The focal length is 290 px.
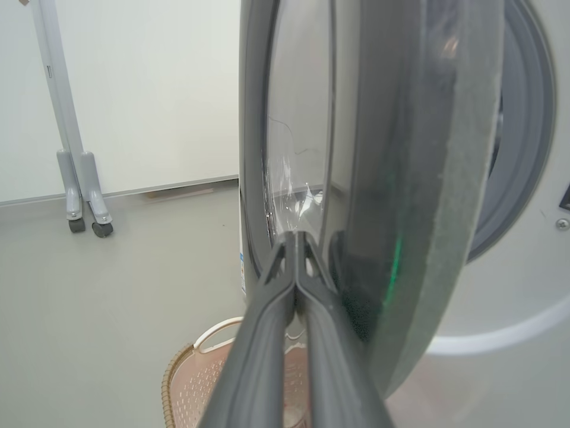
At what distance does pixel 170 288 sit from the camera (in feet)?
2.55

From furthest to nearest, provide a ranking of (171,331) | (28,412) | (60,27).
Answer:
(60,27) → (171,331) → (28,412)

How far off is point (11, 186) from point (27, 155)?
0.12m

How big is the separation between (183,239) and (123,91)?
0.53 metres

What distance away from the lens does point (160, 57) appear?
3.308ft

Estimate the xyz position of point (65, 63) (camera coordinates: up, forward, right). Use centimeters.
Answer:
(46.5, 90.8, -67.9)

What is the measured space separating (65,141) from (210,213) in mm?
553

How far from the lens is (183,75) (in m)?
1.06

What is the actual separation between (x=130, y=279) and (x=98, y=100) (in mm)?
608

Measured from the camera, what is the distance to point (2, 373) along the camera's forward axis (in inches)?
19.48

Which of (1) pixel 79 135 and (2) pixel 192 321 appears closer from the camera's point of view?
(2) pixel 192 321

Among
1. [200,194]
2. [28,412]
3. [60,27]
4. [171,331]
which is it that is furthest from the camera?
[200,194]

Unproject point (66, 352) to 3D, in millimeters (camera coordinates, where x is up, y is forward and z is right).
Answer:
(-281, 557, -447)

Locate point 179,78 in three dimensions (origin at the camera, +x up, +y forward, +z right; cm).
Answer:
(47.5, 105.2, -37.4)

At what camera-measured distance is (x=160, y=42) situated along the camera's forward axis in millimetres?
996

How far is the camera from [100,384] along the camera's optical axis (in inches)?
19.64

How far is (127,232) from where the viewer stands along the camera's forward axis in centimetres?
104.4

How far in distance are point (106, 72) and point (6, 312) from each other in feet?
2.48

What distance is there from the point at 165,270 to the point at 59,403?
0.42m

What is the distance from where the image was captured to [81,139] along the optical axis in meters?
0.98

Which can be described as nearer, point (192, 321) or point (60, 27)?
point (192, 321)

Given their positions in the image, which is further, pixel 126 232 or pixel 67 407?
pixel 126 232

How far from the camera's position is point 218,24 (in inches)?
41.78
